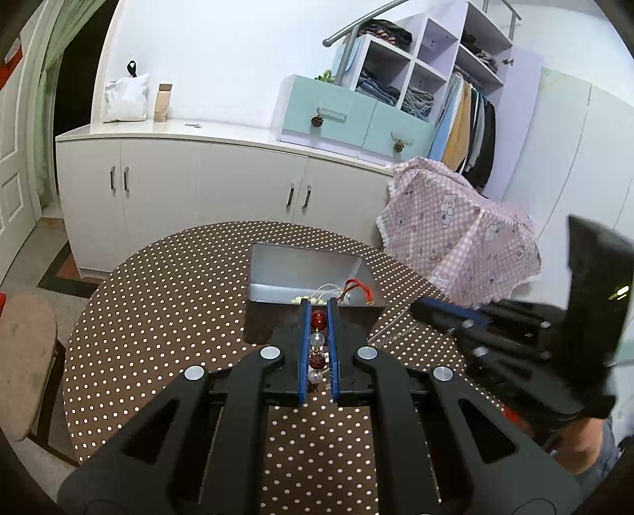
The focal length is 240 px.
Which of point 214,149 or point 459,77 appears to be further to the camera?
point 459,77

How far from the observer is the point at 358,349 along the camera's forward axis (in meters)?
0.079

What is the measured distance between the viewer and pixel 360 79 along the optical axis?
857mm

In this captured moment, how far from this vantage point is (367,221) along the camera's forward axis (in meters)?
1.121

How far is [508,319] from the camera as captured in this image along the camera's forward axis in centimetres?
13.3

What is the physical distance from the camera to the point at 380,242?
1.210 m

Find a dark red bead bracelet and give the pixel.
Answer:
(318, 321)

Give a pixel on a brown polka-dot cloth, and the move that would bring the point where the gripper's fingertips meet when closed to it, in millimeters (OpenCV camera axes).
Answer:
(170, 301), offset (-168, 29, 108)

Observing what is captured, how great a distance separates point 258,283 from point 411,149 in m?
1.051

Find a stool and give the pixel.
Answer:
(24, 357)

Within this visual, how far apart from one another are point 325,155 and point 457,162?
27.77 inches

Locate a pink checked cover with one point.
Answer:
[456, 246]

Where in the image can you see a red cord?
(368, 291)

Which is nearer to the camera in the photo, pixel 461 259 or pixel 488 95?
pixel 461 259

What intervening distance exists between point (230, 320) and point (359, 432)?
177 millimetres

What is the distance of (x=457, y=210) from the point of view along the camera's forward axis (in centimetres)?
77.4

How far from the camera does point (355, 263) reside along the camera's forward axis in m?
0.314

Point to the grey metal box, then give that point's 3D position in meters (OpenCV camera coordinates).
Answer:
[258, 277], at (-0.076, 0.041, 0.300)

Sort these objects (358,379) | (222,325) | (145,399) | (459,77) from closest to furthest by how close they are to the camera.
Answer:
(358,379)
(145,399)
(222,325)
(459,77)

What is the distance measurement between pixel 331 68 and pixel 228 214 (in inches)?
36.28

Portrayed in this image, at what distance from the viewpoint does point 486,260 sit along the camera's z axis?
816mm

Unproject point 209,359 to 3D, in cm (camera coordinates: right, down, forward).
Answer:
(-10.4, 10.9, 20.0)

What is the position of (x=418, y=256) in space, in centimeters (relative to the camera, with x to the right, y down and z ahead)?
(39.6, 4.4, 92.0)
